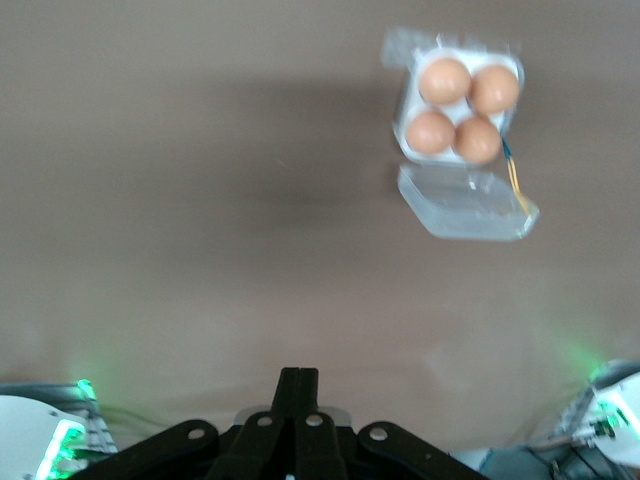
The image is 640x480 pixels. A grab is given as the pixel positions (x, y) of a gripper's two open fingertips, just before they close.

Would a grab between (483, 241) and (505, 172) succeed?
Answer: Yes

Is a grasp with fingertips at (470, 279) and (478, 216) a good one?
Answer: No

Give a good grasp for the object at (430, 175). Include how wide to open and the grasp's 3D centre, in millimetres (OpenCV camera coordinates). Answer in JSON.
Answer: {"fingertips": [[486, 242], [493, 169]], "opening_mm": 73, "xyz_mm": [143, -31, 332]}

